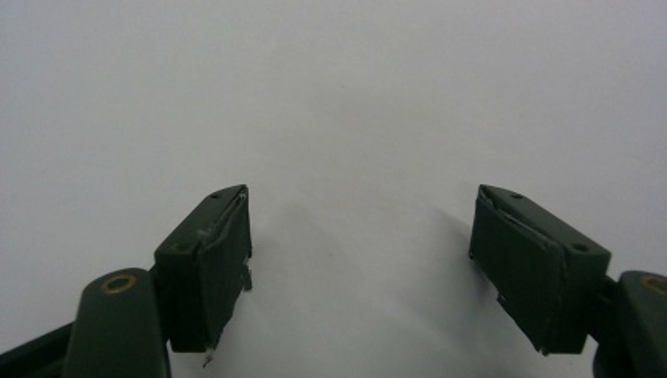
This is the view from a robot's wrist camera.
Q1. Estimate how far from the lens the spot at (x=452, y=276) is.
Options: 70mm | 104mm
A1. 104mm

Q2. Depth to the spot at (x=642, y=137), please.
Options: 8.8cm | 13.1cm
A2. 13.1cm

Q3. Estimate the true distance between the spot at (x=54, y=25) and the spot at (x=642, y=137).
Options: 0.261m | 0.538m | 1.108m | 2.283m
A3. 0.261m

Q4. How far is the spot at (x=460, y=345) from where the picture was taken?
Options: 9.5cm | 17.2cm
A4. 9.5cm

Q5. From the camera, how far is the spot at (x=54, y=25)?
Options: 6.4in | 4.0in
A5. 6.4in

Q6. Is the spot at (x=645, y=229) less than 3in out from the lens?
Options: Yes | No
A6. No

